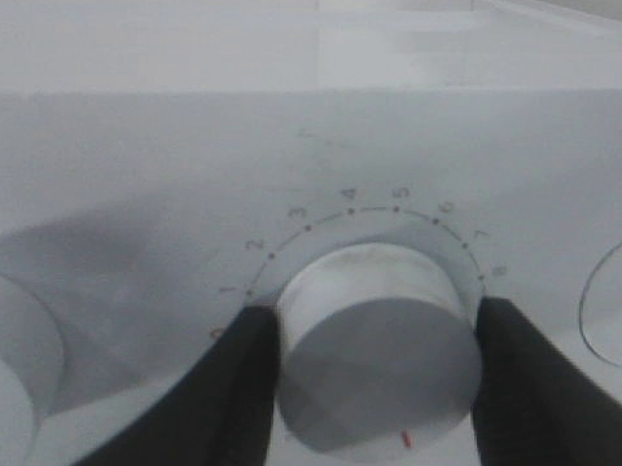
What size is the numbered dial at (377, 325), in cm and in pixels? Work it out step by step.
Physical size: about 3.7 cm
Edge pixels: (375, 242), (381, 458)
Size in pixels = sqrt((381 - 375)^2 + (458 - 242)^2) = 216 px
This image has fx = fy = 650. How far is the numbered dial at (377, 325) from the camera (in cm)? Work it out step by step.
Depth = focal length * physical size / size in pixels = 650 * 3.7 / 216 = 11.1 cm
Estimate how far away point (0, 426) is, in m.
0.11
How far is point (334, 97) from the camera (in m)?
0.10
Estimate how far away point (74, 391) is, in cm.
11.7
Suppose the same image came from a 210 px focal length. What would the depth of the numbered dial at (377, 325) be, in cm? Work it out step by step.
Depth = focal length * physical size / size in pixels = 210 * 3.7 / 216 = 3.6 cm
